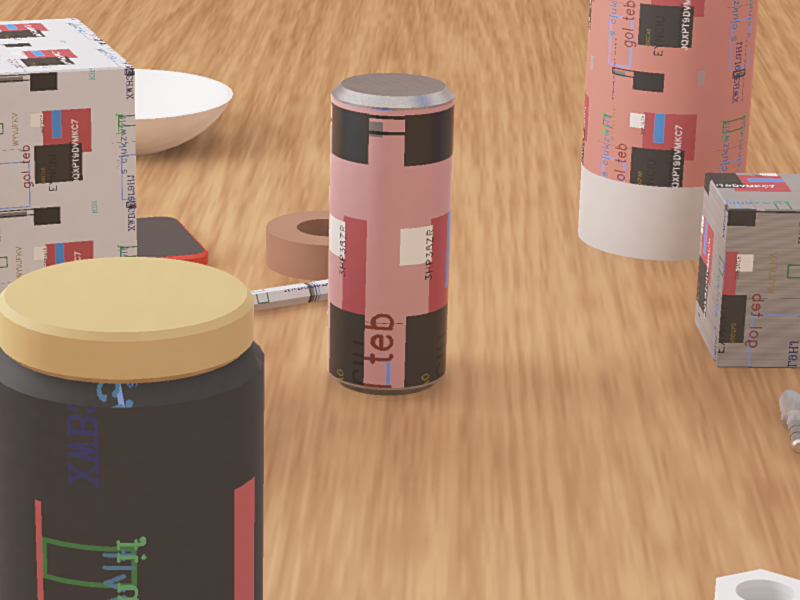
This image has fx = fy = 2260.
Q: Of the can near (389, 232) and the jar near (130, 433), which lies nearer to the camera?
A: The jar
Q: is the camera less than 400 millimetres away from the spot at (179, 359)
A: No
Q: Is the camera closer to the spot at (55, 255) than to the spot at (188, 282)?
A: No
